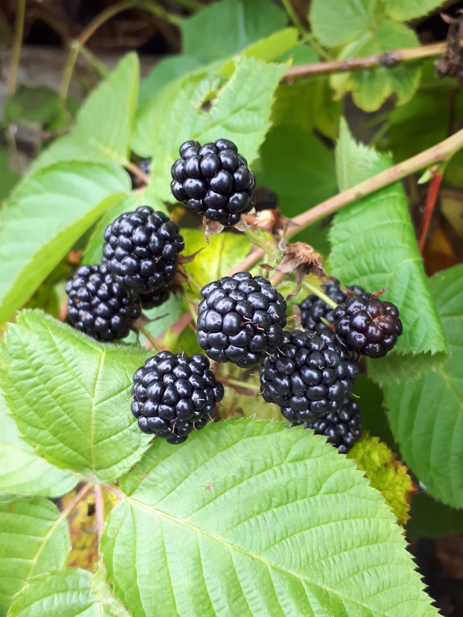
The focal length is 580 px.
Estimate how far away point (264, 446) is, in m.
0.136
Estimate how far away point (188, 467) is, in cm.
13.7
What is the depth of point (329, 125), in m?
0.239
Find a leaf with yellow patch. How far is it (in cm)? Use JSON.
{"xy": [385, 474], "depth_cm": 15.1}
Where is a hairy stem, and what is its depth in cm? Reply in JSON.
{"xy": [365, 61], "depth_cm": 17.8}
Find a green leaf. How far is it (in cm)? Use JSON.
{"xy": [383, 253], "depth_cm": 14.4}
